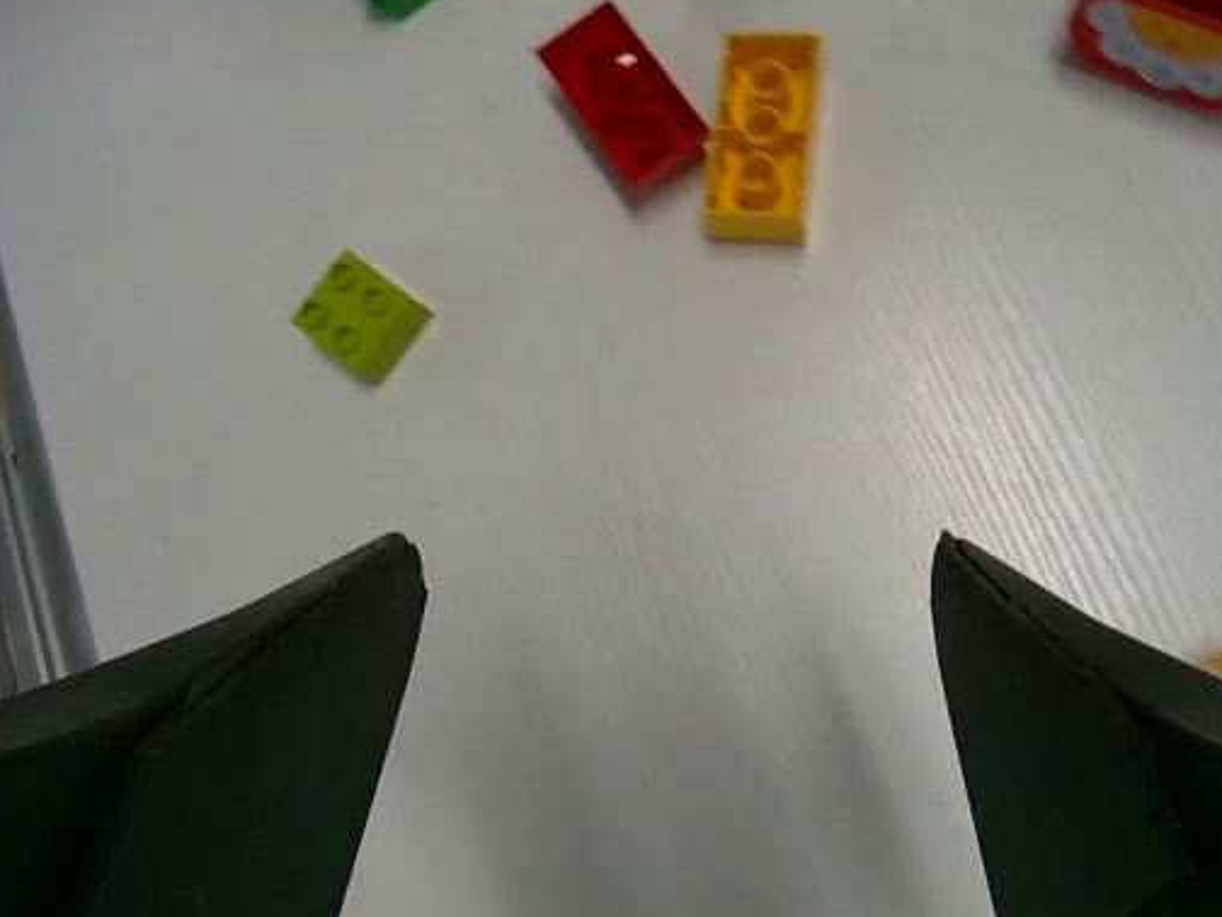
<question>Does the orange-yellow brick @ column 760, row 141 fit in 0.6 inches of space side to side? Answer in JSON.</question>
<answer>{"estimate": false}</answer>
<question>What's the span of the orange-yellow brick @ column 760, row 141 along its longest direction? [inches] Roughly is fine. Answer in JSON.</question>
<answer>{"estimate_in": 3}</answer>
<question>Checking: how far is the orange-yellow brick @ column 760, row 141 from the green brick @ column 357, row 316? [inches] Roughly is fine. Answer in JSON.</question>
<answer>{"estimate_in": 6}</answer>
